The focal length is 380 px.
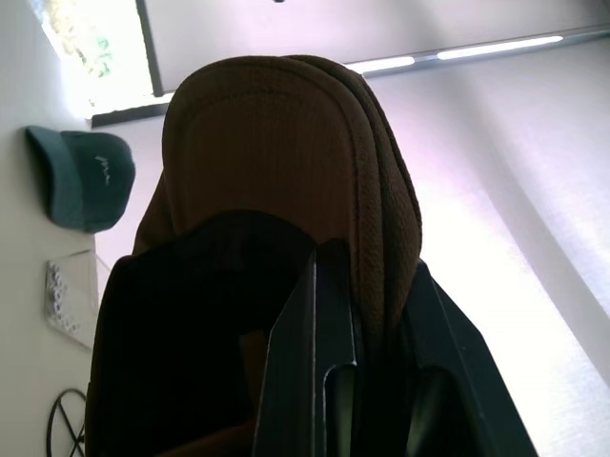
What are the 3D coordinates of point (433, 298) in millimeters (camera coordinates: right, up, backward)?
(23, -13, -66)

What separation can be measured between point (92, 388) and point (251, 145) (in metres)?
0.109

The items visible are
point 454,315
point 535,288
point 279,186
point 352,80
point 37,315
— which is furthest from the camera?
point 535,288

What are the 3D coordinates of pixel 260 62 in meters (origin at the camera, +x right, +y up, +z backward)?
(-0.011, 0.046, -0.104)

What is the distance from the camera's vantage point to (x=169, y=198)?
0.503 ft

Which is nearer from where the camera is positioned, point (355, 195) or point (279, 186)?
point (355, 195)

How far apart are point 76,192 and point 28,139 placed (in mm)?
104

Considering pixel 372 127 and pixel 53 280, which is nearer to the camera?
pixel 372 127

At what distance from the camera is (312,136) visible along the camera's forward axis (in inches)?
3.95

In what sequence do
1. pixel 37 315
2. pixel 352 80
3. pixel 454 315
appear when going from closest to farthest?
pixel 454 315, pixel 352 80, pixel 37 315

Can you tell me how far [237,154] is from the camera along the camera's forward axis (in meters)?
0.124

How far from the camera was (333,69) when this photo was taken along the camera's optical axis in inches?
3.56

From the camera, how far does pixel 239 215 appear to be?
0.135 meters

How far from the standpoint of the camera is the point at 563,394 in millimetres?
852

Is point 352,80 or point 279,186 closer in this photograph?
point 352,80

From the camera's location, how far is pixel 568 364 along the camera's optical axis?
2.904 ft

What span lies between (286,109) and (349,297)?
6.1 centimetres

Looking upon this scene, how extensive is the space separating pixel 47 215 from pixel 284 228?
1.964ft

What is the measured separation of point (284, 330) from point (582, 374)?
1109 millimetres

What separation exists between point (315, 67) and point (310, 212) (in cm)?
4.1

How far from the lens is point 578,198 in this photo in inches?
44.59

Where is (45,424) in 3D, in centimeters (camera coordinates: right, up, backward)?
(-31.3, -24.3, -45.4)

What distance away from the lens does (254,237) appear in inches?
5.25
